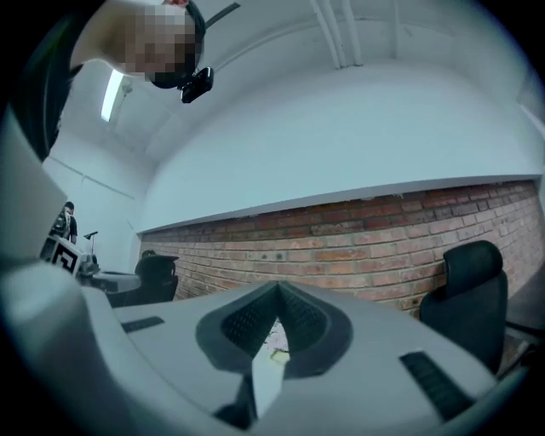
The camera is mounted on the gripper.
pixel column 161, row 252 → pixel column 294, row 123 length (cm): 189.5
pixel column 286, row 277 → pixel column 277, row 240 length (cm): 18.9
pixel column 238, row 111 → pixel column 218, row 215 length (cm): 117.3
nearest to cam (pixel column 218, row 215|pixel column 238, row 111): pixel column 218, row 215
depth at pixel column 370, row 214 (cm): 50.4
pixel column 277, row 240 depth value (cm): 65.6
